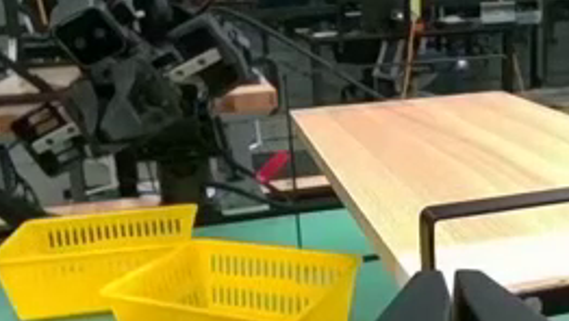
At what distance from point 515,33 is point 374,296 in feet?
13.29

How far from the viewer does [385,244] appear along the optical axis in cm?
29.5

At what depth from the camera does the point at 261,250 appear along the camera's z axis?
55.4cm

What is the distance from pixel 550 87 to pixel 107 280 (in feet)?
13.78

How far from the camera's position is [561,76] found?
432.9cm

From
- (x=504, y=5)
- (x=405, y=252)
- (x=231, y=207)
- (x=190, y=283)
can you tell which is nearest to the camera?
(x=405, y=252)

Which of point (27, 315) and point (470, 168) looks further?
point (27, 315)

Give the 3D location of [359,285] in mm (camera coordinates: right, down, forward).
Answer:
(66, 107, 602)

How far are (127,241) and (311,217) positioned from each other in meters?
0.20

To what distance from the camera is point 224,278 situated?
573mm

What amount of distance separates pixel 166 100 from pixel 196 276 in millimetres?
145

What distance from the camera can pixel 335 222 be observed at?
75.1 cm

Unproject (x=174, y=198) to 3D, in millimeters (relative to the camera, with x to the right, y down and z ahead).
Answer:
(-110, 40, 765)

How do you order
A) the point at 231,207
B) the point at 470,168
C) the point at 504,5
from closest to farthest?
the point at 470,168, the point at 231,207, the point at 504,5

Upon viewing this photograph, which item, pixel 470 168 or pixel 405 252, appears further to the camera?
pixel 470 168

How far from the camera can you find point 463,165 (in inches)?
15.81

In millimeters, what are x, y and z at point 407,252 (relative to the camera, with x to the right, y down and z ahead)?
(50, 38, 283)

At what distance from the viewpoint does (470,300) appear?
0.295 ft

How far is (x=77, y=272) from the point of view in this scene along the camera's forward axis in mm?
592

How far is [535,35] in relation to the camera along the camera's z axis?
14.068 ft

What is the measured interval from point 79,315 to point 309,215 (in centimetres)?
27.2

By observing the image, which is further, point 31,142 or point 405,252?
point 31,142

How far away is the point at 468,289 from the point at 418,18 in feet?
13.86
